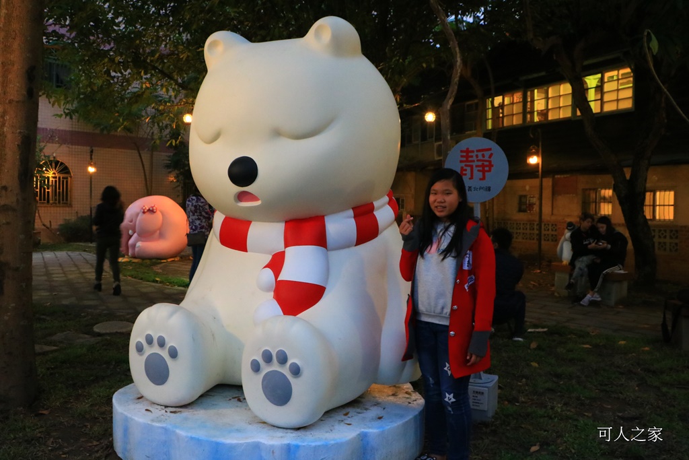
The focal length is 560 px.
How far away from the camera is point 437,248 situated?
286 centimetres

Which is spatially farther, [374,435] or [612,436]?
[612,436]

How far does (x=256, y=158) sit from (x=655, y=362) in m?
4.44

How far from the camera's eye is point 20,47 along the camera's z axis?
146 inches

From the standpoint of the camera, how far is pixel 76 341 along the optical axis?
5762 millimetres

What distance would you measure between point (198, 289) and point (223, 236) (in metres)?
0.35

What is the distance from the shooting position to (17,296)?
3.75 m

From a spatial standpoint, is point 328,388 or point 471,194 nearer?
point 328,388

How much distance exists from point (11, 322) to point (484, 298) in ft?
10.1

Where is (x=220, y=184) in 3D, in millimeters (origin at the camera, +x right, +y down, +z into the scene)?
(-682, -251, 3086)

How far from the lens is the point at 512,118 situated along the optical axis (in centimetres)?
1450

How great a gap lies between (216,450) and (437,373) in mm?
1181

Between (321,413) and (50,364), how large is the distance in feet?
10.7

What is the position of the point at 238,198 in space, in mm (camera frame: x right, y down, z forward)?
(-586, -175, 3107)

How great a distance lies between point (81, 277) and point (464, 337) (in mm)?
9452

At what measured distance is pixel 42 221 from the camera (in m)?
19.5

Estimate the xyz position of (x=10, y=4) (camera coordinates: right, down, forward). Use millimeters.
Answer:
(-2206, -1488, 3709)

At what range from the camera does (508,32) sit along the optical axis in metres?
9.74

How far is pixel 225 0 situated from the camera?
24.3ft

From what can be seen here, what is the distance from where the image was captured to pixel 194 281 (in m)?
3.49

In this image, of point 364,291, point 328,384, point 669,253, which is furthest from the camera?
point 669,253

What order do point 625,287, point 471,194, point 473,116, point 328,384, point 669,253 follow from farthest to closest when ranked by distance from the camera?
point 473,116 > point 669,253 > point 625,287 > point 471,194 > point 328,384
